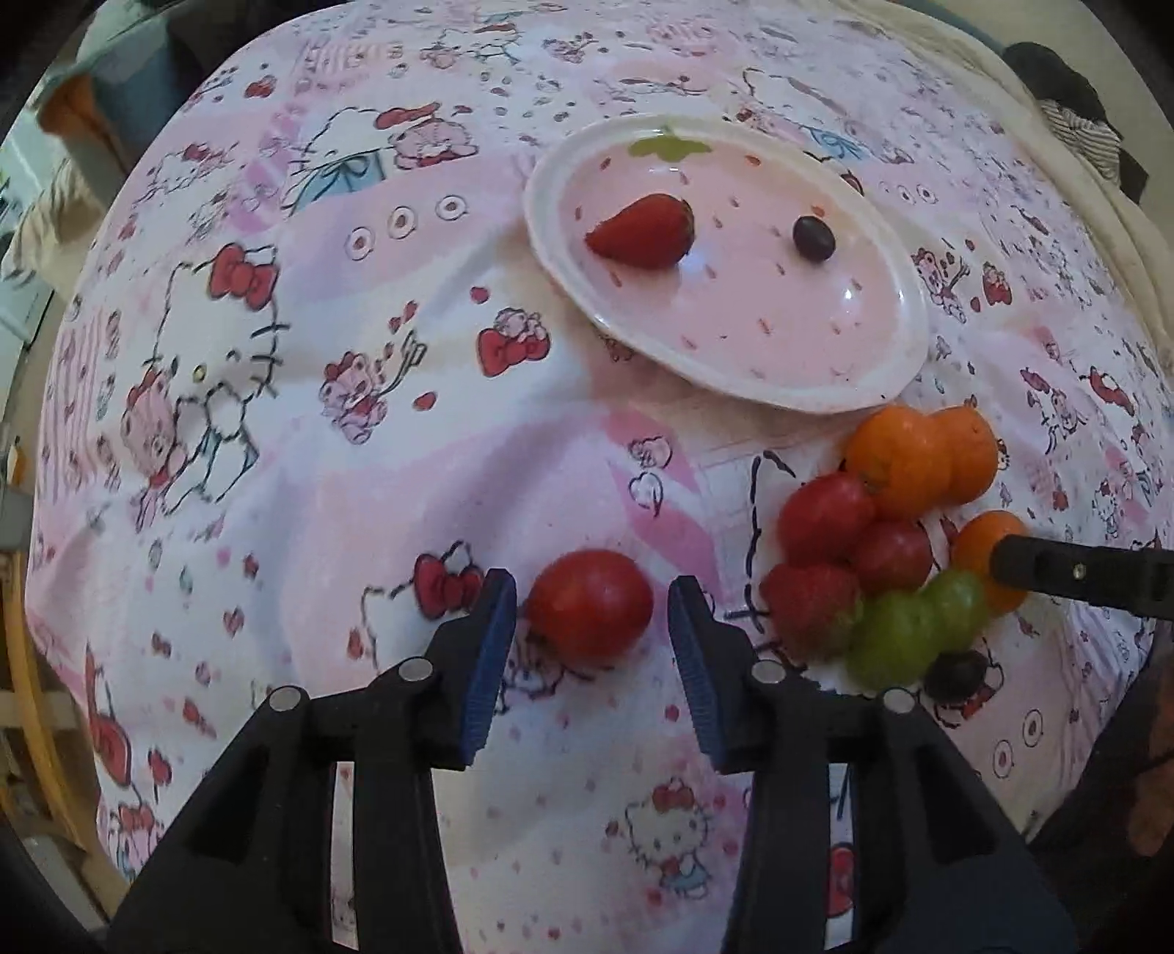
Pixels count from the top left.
1. Which is nearer to bumping into the bottom border of the picture: the strawberry at [650, 233] or the red tomato at [588, 604]?
the red tomato
2. Towing the strawberry at [650, 233] and the red tomato at [588, 604] away from the lens together, is the red tomato at [588, 604] the trailing one?
yes
3. Would the red tomato at [588, 604] take up more of the picture if it were relocated to the strawberry at [650, 233]'s position?
no
4. If the image is covered over from the bottom upward, is the strawberry at [650, 233] hidden before the red tomato at [588, 604]?
no
